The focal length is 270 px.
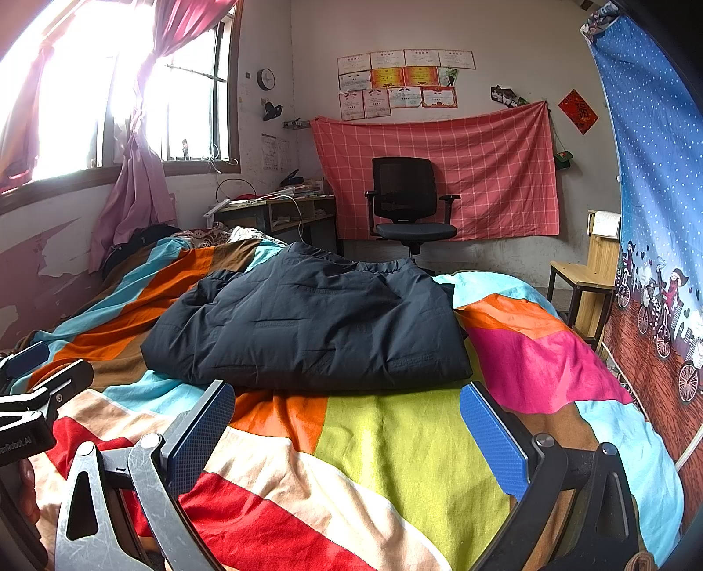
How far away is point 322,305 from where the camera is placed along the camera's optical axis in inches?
14.52

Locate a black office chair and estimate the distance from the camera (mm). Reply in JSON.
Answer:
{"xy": [406, 202], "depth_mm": 1761}

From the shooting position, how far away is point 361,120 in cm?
177.9

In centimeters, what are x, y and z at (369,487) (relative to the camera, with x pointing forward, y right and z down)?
(21.8, 2.1, 17.5)

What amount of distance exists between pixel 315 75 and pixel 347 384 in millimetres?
2498

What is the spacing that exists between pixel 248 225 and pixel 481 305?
106.5 centimetres

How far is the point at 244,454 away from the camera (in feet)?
0.84

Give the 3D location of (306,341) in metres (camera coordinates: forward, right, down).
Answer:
(0.332, -0.051, 0.044)

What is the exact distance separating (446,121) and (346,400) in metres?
2.07

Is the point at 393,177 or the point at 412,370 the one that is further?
the point at 393,177

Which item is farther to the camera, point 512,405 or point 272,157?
point 272,157

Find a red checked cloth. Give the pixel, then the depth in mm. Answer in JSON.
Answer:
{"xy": [483, 167], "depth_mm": 1628}

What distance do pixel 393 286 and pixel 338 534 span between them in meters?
0.37

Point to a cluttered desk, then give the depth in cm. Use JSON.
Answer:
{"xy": [281, 208], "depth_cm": 127.0}

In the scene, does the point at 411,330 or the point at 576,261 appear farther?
the point at 576,261

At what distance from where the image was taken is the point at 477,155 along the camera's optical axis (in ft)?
5.26

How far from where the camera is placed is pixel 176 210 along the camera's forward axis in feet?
3.37

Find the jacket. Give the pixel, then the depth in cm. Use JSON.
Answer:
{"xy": [307, 325], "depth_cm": 34.5}

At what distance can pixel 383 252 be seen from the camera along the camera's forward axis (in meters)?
2.17

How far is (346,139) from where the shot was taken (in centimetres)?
181.0

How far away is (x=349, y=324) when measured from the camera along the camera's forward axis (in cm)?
35.3
